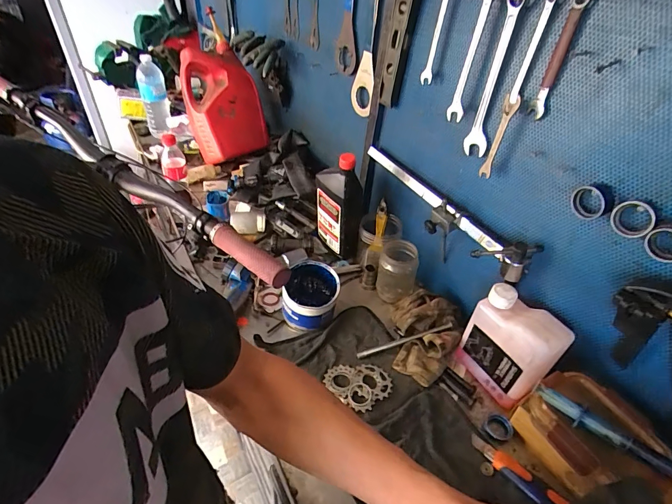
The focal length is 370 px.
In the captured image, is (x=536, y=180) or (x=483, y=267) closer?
(x=536, y=180)

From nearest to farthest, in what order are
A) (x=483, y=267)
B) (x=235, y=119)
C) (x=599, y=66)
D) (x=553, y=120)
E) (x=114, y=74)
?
(x=599, y=66), (x=553, y=120), (x=483, y=267), (x=235, y=119), (x=114, y=74)

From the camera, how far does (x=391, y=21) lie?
25.08 inches

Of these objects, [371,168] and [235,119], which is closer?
[371,168]

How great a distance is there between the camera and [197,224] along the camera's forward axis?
534mm

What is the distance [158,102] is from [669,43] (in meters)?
1.21

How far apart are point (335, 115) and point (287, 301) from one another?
1.622ft

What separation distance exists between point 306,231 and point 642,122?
62.2 centimetres

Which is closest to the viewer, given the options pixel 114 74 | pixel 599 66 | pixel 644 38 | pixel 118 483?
pixel 118 483

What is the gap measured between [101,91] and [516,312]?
198.0 cm

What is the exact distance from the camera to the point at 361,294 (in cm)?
78.0

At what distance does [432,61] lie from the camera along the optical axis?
62.2cm

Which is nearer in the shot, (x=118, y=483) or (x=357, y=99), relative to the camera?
(x=118, y=483)

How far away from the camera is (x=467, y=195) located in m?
0.61

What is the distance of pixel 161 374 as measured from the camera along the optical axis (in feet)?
0.87

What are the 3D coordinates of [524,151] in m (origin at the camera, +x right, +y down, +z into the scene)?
(0.262, -0.140, 0.516)

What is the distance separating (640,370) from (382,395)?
1.130 feet

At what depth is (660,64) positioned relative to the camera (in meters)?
0.37

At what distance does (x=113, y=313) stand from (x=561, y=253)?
0.52 m

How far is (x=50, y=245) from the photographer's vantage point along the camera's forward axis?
0.638 ft

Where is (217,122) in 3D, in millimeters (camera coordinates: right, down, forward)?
(-334, -367, 1049)

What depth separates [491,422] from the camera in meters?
0.58

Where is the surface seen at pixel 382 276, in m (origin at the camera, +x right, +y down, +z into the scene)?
(0.092, 0.047, 0.727)
